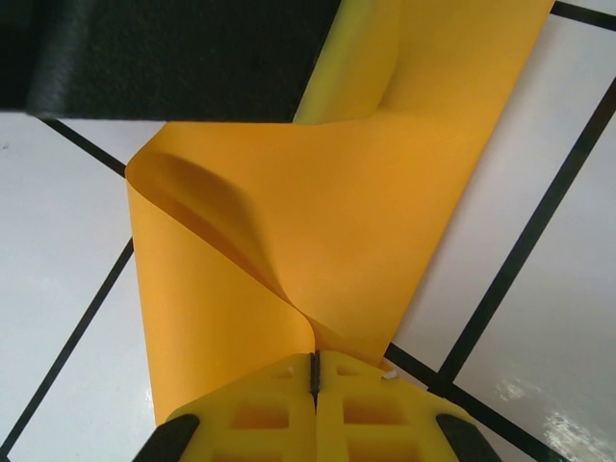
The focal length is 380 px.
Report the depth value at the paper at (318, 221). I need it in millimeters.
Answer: ~103 millimeters.
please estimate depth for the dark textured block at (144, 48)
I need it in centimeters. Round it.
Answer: ~5 centimeters.
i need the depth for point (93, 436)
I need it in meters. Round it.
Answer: ~0.12 meters.
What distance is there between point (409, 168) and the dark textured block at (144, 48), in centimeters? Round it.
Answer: ~7 centimeters.
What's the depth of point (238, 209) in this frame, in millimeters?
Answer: ~112 millimeters.
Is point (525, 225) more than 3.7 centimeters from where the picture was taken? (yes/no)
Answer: Yes.
